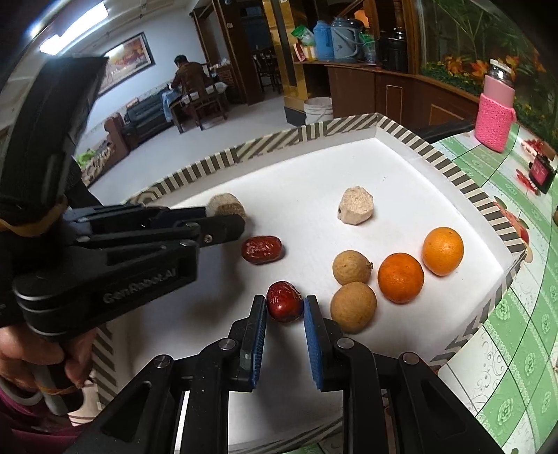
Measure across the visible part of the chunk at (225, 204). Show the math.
Actual span: about 2.6 cm
Endpoints: (207, 203), (243, 206)
Span in pixels = sqrt((243 - 207)^2 + (206 - 203)^2) = 36 px
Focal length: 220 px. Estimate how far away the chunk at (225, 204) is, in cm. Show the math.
Depth = focal length * actual span / span in pixels = 220 * 2.6 / 36 = 15.9 cm
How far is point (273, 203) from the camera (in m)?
0.19
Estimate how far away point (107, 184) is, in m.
2.48
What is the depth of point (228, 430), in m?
0.09
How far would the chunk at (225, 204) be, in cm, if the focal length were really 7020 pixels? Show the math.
Depth = focal length * actual span / span in pixels = 7020 * 2.6 / 36 = 507.0 cm
